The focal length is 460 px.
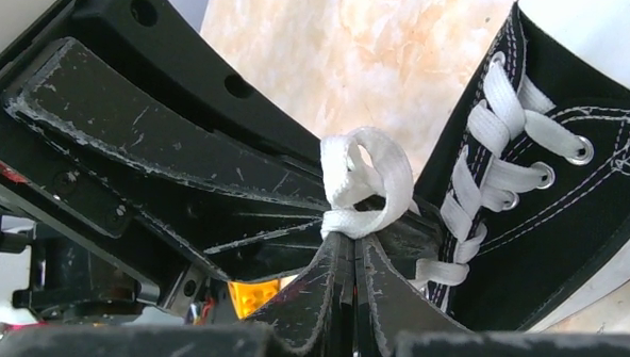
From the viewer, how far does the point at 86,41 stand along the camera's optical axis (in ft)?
0.45

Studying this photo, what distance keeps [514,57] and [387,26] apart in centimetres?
13.5

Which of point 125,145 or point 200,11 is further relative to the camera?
point 200,11

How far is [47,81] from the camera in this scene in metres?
0.12

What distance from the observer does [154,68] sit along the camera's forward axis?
0.14 metres

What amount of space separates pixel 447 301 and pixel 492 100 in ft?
0.23

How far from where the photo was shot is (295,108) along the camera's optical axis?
35.8cm

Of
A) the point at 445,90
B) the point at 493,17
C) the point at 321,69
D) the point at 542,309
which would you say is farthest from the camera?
the point at 321,69

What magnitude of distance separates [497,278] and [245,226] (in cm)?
9.3

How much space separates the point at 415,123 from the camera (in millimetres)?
242

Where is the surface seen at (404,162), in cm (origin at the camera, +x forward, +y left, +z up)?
(13.9, -2.8, 0.5)

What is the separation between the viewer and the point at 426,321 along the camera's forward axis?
7.7 cm

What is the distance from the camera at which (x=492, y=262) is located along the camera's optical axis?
16.5 centimetres

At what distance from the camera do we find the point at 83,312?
1.242 ft

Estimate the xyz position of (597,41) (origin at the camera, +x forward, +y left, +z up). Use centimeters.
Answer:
(12.4, -8.2, 4.0)

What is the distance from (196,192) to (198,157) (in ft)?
0.09

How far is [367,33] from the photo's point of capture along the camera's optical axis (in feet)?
0.93

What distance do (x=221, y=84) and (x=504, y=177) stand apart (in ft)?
0.31

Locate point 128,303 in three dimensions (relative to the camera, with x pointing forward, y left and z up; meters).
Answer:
(0.396, 0.152, -0.102)

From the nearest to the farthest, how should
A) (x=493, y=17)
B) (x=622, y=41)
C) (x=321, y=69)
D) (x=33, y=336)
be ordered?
(x=33, y=336)
(x=622, y=41)
(x=493, y=17)
(x=321, y=69)

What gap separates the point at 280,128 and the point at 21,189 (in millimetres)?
73

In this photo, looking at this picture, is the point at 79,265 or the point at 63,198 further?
the point at 79,265
